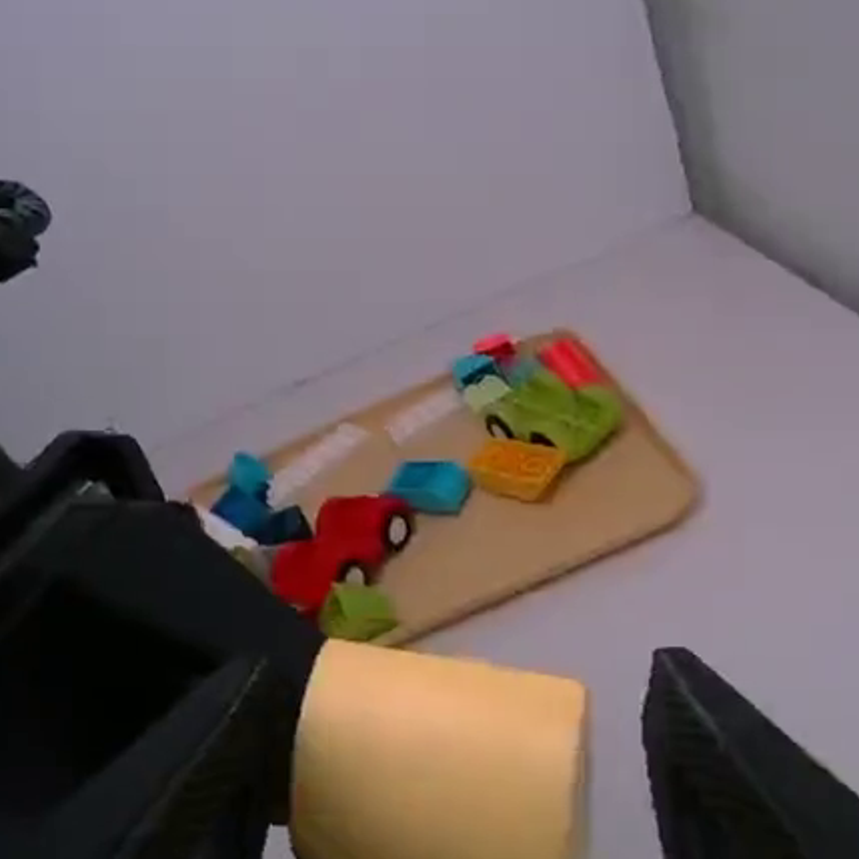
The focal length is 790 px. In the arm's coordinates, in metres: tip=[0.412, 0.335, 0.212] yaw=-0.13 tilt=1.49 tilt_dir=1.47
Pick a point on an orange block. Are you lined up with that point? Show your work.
Orange block: pixel (515, 469)
Spot straight below the gripper: (464, 695)
Error right in the picture ≈ -0.045 m (measured in the arm's xy plane; from this camera angle, the point appears right of the landing spot)
Error up in the picture ≈ 0.356 m
Picture right, in the arm's axes = (cos(yaw), sin(yaw)) = (cos(-0.13), sin(-0.13)) = (0.992, -0.130)
Picture up, in the arm's axes = (-sin(yaw), cos(yaw)) = (0.130, 0.992)
Move = error right × picture right + error up × picture up = -0.045 × (0.992, -0.130) + 0.356 × (0.130, 0.992) = (0.002, 0.359) m
Goal = tip + move = (0.412, 0.335) + (0.002, 0.359) = (0.414, 0.694) m
Distance to move = √(0.002² + 0.359²) = 0.359 m
Lined up (within 0.02 m)? 0.359 ≥ 0.02, so no
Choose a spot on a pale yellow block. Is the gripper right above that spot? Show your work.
Pale yellow block: pixel (439, 771)
Spot straight below the gripper: (464, 695)
Error right in the picture ≈ -0.001 m
Error up in the picture ≈ -0.014 m
Picture right, in the arm's axes = (cos(yaw), sin(yaw)) = (cos(-0.13), sin(-0.13)) = (0.992, -0.130)
Picture up, in the arm's axes = (-sin(yaw), cos(yaw)) = (0.130, 0.992)
Move = error right × picture right + error up × picture up = -0.001 × (0.992, -0.130) + (-0.014) × (0.130, 0.992) = (-0.003, -0.014) m
Goal = tip + move = (0.412, 0.335) + (-0.003, -0.014) = (0.409, 0.321) m
Distance to move = √((-0.003)² + (-0.014)²) = 0.014 m
Lined up (within 0.02 m)? 0.014 < 0.02, so yes
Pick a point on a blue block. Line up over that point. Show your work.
Blue block: pixel (431, 487)
Spot straight below the gripper: (464, 695)
Error right in the picture ≈ -0.103 m
Error up in the picture ≈ 0.363 m
Picture right, in the arm's axes = (cos(yaw), sin(yaw)) = (cos(-0.13), sin(-0.13)) = (0.992, -0.130)
Picture up, in the arm's axes = (-sin(yaw), cos(yaw)) = (0.130, 0.992)
Move = error right × picture right + error up × picture up = -0.103 × (0.992, -0.130) + 0.363 × (0.130, 0.992) = (-0.055, 0.373) m
Goal = tip + move = (0.412, 0.335) + (-0.055, 0.373) = (0.357, 0.708) m
Distance to move = √((-0.055)² + 0.373²) = 0.377 m
Lined up to begin with (within 0.02 m)? 0.377 ≥ 0.02, so no
